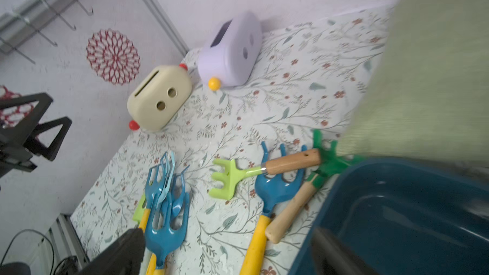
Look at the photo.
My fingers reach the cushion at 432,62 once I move 18.8 cm right, 7.1 cm up and 11.7 cm forward.
